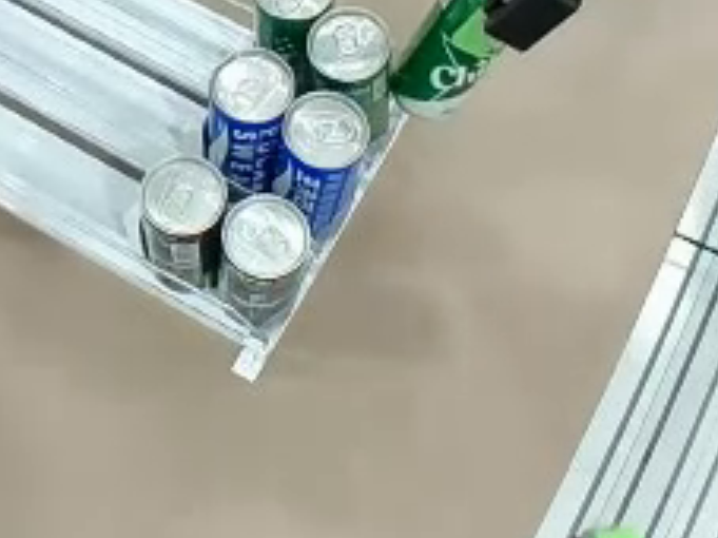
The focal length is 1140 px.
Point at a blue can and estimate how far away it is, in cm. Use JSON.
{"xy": [324, 137], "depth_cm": 66.9}
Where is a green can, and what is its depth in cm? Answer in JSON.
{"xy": [450, 49], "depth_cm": 68.4}
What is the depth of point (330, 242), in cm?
78.1
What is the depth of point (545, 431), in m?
0.76
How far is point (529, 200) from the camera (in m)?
0.82
